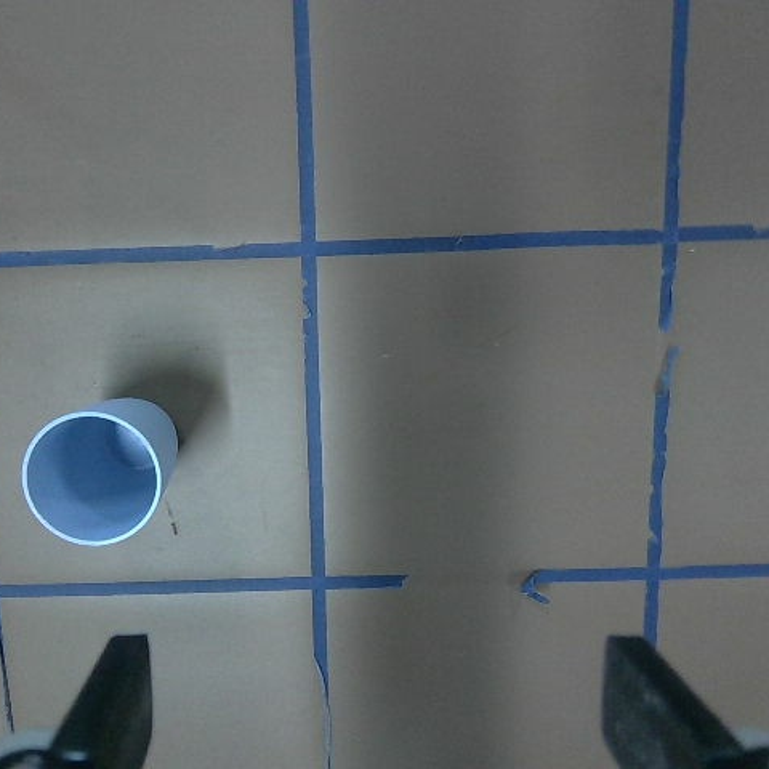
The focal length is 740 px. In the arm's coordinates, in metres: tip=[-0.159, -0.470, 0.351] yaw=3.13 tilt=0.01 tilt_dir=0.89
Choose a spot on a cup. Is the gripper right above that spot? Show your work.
Cup: pixel (96, 468)
Where the gripper would land: (340, 405)
Error right in the picture ~ -0.168 m
Error up in the picture ~ -0.039 m
Picture right, in the arm's axes = (cos(yaw), sin(yaw)) = (cos(3.13), sin(3.13)) = (-1.000, 0.012)
Picture up, in the arm's axes = (-sin(yaw), cos(yaw)) = (-0.012, -1.000)
Move = error right * picture right + error up * picture up = -0.168 * (-1.000, 0.012) + (-0.039) * (-0.012, -1.000) = (0.168, 0.037) m
Target = tip + move = (-0.159, -0.470) + (0.168, 0.037) = (0.009, -0.433) m
Distance to move = sqrt(0.168**2 + 0.037**2) = 0.172 m
Lined up (within 0.02 m)? 0.172 >= 0.02, so no
